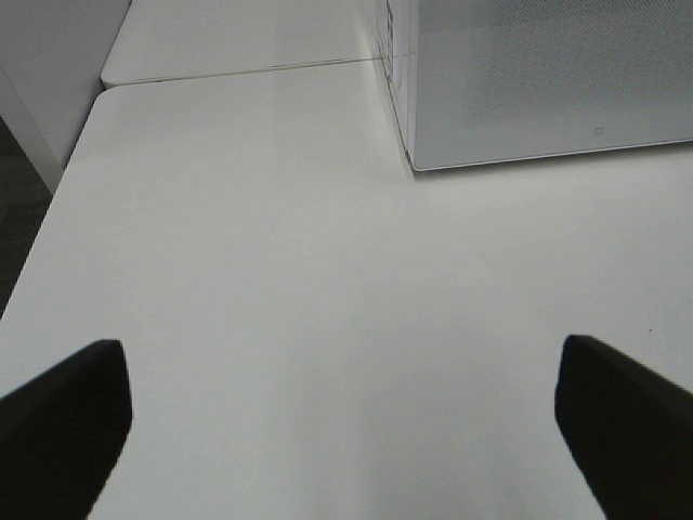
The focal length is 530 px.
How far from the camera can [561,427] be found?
12.1 centimetres

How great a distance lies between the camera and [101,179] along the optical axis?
569 mm

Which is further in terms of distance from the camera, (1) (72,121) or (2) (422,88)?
(1) (72,121)

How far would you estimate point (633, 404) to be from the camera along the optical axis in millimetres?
94

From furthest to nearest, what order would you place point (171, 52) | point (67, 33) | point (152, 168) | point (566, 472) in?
point (171, 52) → point (67, 33) → point (152, 168) → point (566, 472)

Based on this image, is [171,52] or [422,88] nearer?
[422,88]

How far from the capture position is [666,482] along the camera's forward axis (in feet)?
0.28

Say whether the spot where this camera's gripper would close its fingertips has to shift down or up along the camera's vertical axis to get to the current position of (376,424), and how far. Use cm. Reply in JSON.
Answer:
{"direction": "down", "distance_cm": 9.7}

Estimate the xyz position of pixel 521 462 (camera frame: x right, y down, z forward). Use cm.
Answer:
(11.2, 14.3, 34.3)

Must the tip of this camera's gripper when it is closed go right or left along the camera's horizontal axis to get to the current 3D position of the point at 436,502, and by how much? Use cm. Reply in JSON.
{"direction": "right", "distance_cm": 5.7}

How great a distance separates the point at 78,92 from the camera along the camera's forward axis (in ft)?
2.12

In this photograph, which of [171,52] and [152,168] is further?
[171,52]

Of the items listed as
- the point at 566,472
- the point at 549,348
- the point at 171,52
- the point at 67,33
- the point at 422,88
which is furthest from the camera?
the point at 171,52

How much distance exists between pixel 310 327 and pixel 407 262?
4.00 inches

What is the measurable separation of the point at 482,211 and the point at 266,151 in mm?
237

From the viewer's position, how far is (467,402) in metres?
0.37

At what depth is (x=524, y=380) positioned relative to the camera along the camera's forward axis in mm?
378

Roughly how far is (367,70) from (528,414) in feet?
1.48

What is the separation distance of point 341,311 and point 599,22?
302mm

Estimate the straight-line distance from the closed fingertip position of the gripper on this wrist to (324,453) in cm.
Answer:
26.1

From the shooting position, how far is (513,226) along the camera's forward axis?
0.47 meters

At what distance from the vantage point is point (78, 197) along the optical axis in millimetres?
552

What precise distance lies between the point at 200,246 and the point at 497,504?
1.041 feet

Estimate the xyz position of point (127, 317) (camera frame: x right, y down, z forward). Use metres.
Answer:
(-0.180, 0.067, 0.445)

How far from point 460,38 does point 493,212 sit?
0.514 ft

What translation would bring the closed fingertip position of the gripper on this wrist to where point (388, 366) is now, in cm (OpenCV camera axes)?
(3.2, 6.4, 27.4)

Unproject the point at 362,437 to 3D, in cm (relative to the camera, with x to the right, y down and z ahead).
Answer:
(1.2, 13.5, 36.1)
